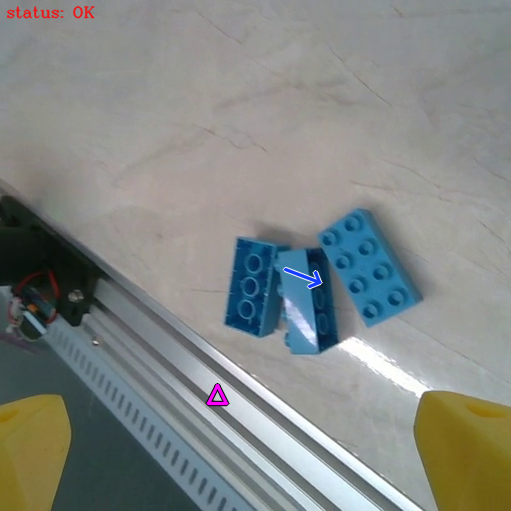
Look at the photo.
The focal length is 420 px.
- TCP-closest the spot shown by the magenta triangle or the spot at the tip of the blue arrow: spot at the tip of the blue arrow
